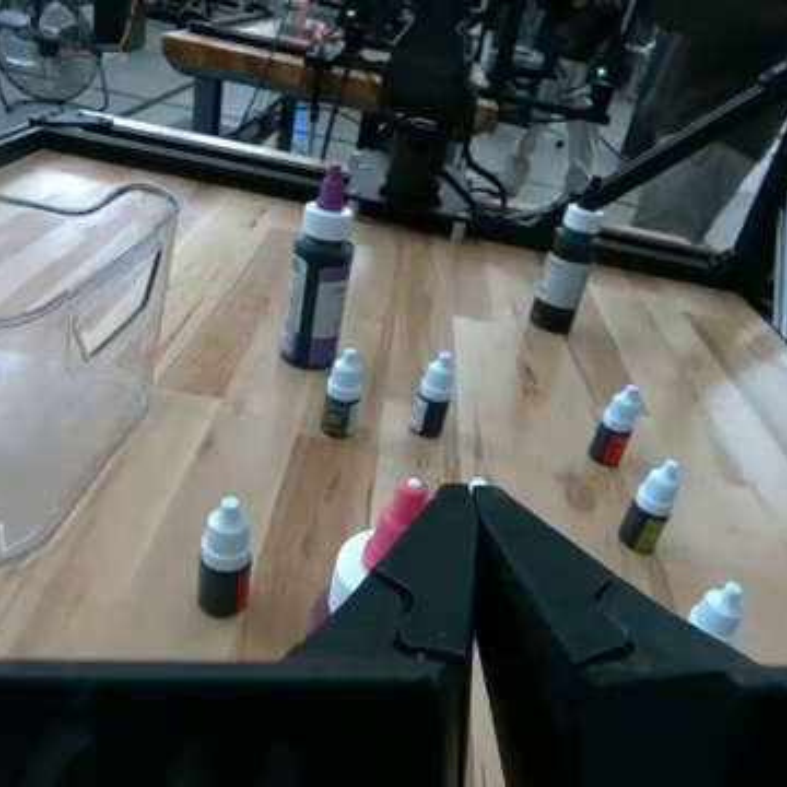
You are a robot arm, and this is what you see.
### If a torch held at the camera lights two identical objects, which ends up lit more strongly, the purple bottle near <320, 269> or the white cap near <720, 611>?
the white cap

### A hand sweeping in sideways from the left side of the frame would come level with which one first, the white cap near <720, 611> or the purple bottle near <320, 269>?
the purple bottle

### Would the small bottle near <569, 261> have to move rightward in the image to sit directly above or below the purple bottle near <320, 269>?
no

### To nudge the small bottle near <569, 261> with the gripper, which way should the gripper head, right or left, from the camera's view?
right

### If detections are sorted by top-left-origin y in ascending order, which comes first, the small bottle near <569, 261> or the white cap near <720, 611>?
the small bottle

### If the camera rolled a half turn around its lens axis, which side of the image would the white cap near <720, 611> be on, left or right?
left

